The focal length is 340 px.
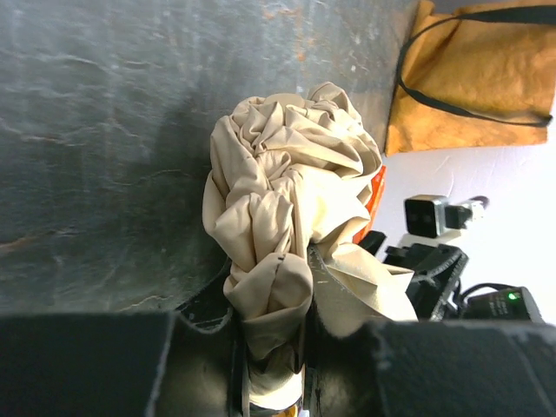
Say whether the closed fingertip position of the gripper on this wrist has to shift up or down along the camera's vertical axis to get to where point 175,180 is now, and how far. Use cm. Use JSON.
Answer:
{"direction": "up", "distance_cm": 3.0}

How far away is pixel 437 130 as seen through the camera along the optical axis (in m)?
0.67

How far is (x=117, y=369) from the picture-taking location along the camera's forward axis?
30 mm

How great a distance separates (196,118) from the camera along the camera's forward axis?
0.13 metres

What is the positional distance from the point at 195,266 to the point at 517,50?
0.58m

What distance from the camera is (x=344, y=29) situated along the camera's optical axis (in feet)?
0.84

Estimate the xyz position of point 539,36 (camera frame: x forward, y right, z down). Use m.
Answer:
(0.487, 0.371, -0.250)

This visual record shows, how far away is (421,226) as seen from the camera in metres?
0.35

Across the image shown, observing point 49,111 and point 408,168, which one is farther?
point 408,168

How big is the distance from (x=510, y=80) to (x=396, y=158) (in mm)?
314

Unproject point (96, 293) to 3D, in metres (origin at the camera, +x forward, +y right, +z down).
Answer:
(0.106, -0.058, 0.026)

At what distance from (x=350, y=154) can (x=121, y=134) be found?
72 millimetres

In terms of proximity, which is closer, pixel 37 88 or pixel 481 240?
pixel 37 88

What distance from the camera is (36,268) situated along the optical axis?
8.5 cm

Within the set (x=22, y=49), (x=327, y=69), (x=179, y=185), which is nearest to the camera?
(x=22, y=49)

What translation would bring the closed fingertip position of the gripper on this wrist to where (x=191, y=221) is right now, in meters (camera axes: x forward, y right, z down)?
(-0.006, -0.037, -0.014)

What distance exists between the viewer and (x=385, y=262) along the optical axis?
0.36 m

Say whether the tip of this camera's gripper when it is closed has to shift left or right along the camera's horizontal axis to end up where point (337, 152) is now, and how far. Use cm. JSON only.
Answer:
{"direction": "right", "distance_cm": 2.0}

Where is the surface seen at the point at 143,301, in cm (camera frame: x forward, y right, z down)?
(12.9, -5.3, 3.5)

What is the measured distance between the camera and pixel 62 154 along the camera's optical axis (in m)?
0.08

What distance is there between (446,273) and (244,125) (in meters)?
0.25

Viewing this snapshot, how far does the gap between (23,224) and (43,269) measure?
0.048ft

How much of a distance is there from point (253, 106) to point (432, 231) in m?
0.29

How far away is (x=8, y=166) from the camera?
73mm

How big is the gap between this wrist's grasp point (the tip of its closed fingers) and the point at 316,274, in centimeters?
5.3

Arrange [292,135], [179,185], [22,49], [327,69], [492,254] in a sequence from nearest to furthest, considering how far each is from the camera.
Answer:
[22,49] < [292,135] < [179,185] < [327,69] < [492,254]

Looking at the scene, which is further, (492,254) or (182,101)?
(492,254)
